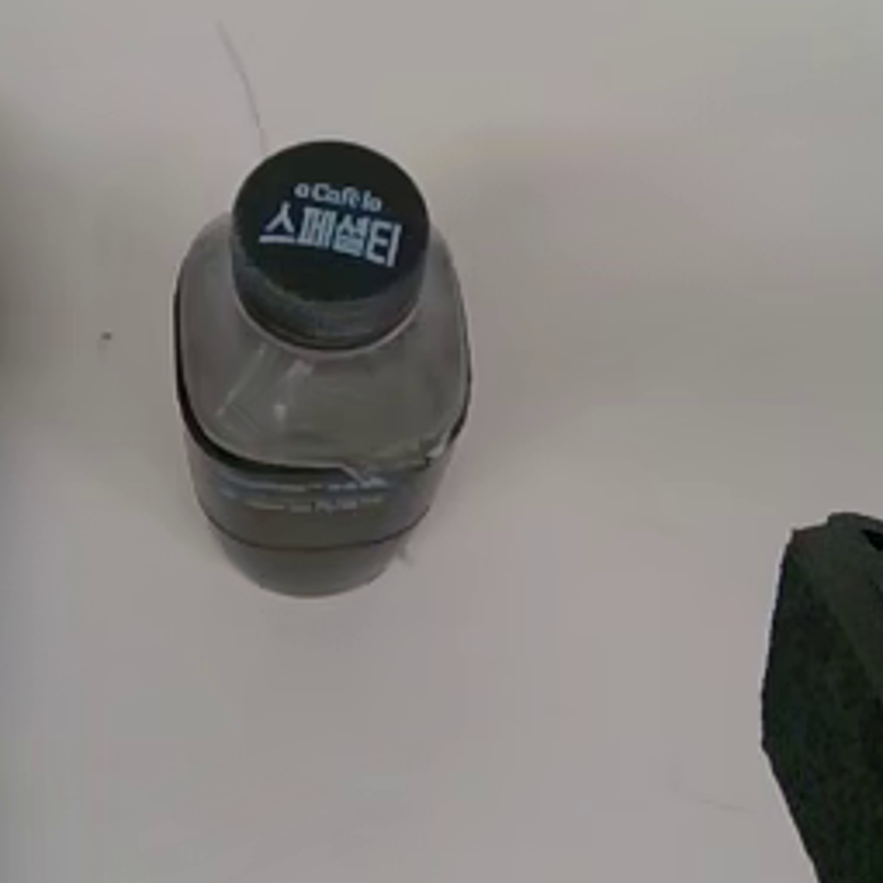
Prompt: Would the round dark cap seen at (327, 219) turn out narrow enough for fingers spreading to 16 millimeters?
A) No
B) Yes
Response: A

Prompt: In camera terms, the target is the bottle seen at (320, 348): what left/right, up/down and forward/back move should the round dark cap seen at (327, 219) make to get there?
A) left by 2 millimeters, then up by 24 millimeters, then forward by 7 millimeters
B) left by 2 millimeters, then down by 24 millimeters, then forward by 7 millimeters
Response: B

